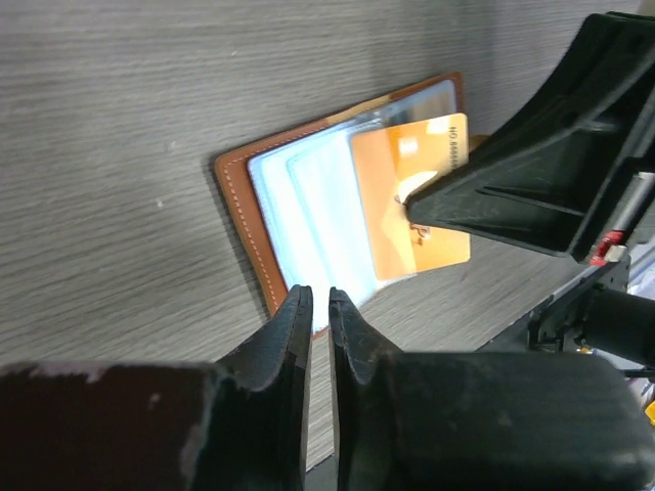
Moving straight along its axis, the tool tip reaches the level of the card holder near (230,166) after 5cm.
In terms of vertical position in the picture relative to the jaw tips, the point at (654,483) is further down.
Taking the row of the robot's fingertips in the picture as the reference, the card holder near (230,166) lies above it.
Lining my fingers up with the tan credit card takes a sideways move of 4cm right.
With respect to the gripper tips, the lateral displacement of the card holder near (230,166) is 4cm left.
